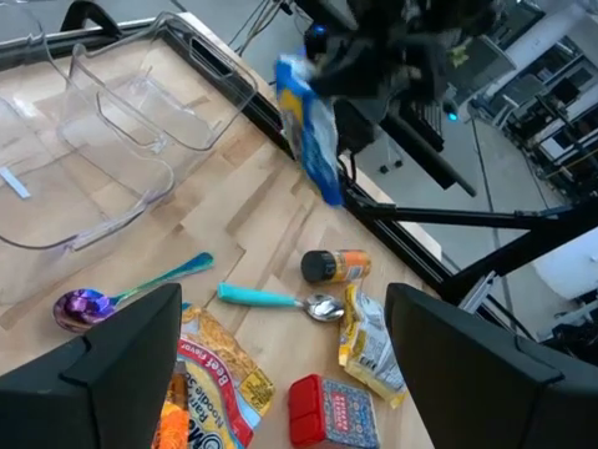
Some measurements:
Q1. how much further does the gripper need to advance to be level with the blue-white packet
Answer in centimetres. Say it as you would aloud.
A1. twenty-nine centimetres

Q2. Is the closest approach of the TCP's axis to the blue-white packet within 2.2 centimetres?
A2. nope

